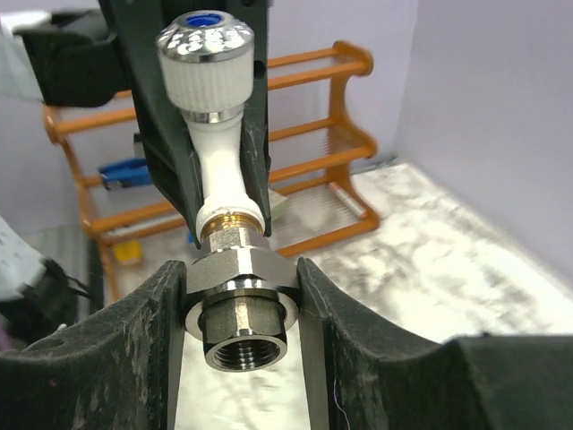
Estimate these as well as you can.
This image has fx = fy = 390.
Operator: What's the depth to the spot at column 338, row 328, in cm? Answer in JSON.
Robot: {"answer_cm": 8.0}
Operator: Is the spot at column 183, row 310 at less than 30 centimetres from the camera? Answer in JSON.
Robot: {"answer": true}
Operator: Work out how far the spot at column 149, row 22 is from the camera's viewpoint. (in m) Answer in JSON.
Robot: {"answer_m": 0.172}
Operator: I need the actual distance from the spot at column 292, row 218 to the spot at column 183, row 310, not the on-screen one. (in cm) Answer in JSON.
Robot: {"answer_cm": 66.7}
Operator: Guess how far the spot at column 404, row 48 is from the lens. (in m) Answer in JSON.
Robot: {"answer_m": 0.846}
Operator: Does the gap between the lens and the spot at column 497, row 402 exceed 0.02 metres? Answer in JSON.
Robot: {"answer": true}
